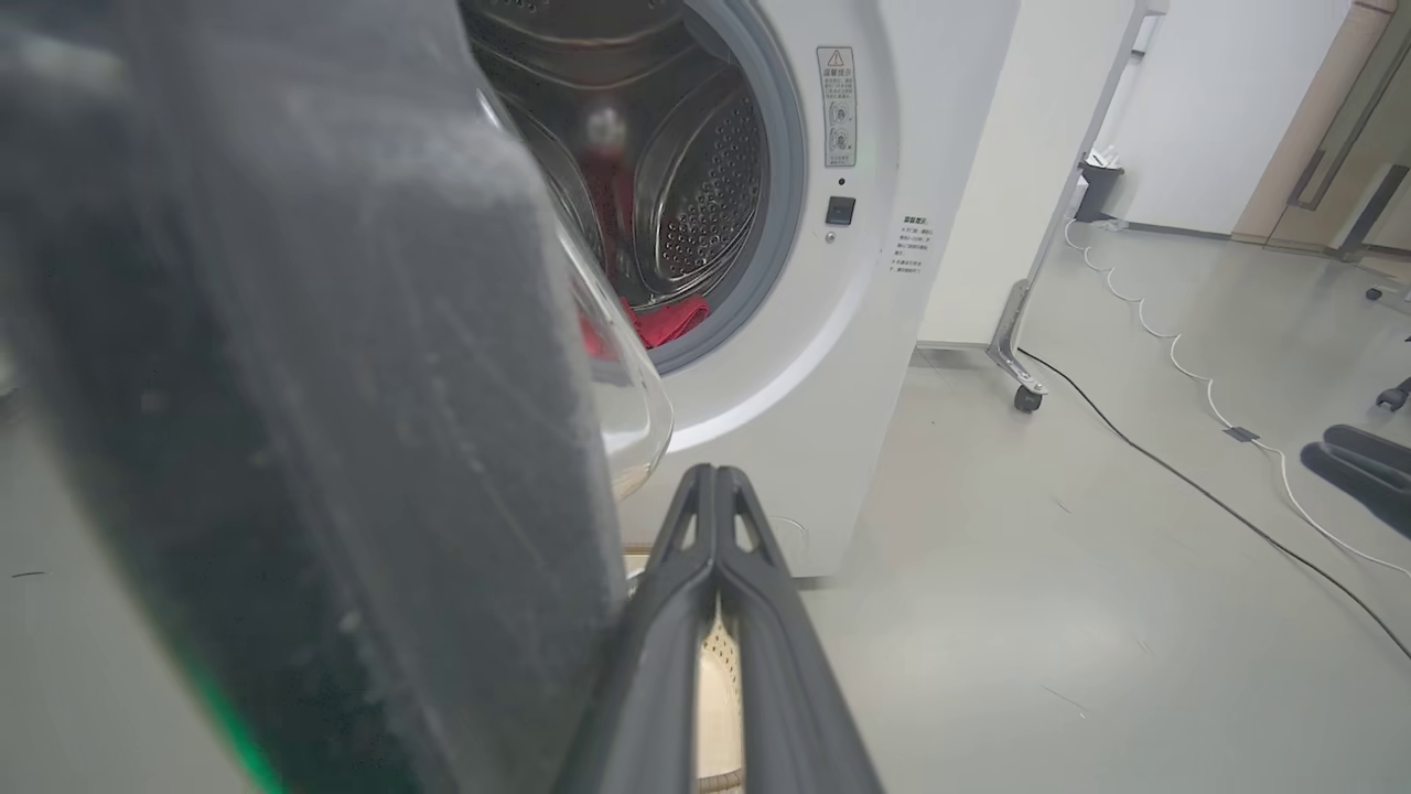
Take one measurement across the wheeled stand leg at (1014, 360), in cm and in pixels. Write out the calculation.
Real size ≈ 22.7 cm
Edges: (1006, 304), (1023, 412)
Size in pixels = √((1023 - 1006)² + (412 - 304)²) = 109 px
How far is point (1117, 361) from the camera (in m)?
1.254
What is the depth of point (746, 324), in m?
0.430
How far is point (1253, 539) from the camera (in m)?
0.782
